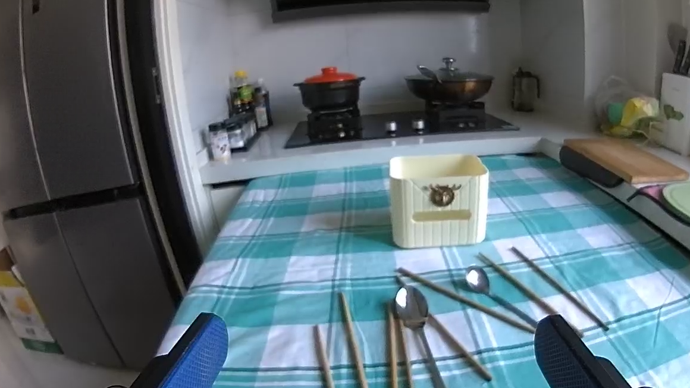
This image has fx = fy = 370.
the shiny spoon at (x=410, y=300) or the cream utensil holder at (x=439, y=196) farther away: cream utensil holder
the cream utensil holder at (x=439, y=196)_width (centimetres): 16
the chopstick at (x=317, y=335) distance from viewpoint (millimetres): 436
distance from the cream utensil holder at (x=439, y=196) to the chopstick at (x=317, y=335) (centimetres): 28
